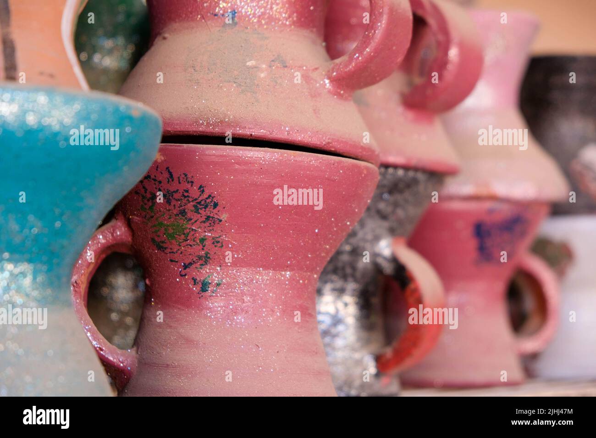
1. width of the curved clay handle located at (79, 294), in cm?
Approximately 3 centimeters.
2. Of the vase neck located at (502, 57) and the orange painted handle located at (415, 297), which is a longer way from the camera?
The vase neck.
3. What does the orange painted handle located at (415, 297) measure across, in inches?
Approximately 1 inch.
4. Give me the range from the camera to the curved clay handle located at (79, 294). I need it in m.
Approximately 0.46 meters.
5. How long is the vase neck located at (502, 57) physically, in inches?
Approximately 2 inches.
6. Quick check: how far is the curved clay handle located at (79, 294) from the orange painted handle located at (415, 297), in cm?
Approximately 15 centimeters.
